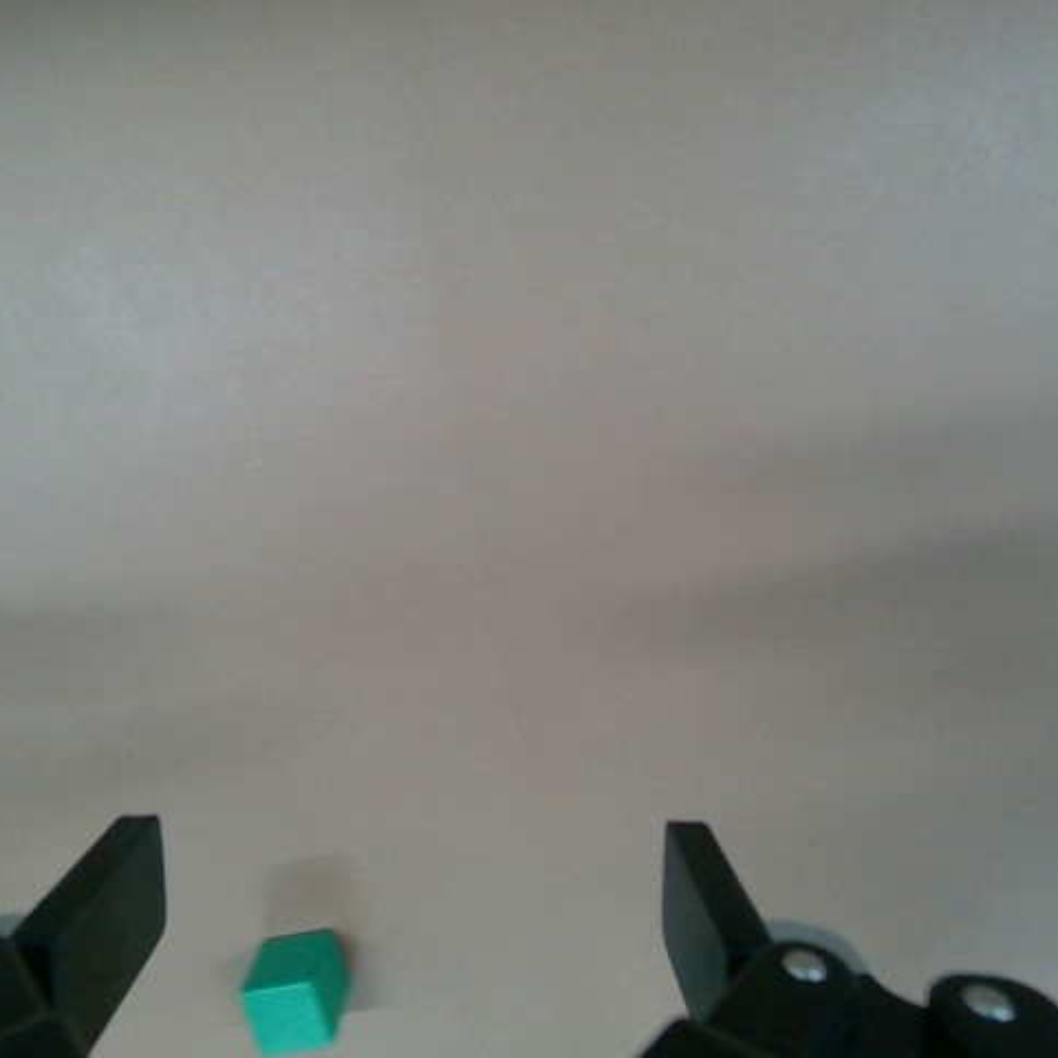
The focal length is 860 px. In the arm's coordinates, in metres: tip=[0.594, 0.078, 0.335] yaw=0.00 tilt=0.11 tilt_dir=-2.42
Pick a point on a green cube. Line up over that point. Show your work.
Green cube: pixel (294, 990)
Where the gripper would land: (502, 525)
Offset right in the picture ≈ -0.132 m
Offset up in the picture ≈ -0.291 m
Picture right, in the arm's axes = (cos(yaw), sin(yaw)) = (cos(0.00), sin(0.00)) = (1.000, 0.000)
Picture up, in the arm's axes = (-sin(yaw), cos(yaw)) = (0.000, 1.000)
Move = offset right · picture right + offset up · picture up = -0.132 · (1.000, 0.000) + (-0.291) · (0.000, 1.000) = (-0.132, -0.291) m
Goal = tip + move = (0.594, 0.078) + (-0.132, -0.291) = (0.462, -0.213) m
Distance to move = √((-0.132)² + (-0.291)²) = 0.320 m
Already lined up (within 0.02 m)? 0.320 ≥ 0.02, so no
